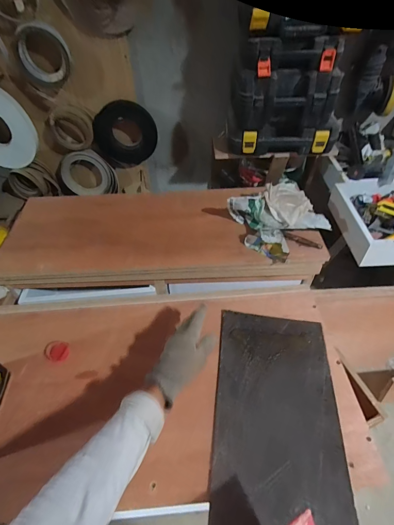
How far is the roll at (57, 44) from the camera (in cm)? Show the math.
Endpoints: (43, 22), (43, 87)
Real size ≈ 23.7 cm
Size in the image = 87 − 22 = 65 px
Focal length ≈ 290 px
Depth = focal length × real size / size in the image = 290 × 23.7 / 65 = 105.7 cm
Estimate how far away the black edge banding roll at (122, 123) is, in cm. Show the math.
Endpoints: (124, 99), (124, 168)
Real size ≈ 30.5 cm
Size in the image = 168 − 99 = 69 px
Depth = focal length × real size / size in the image = 290 × 30.5 / 69 = 128.2 cm
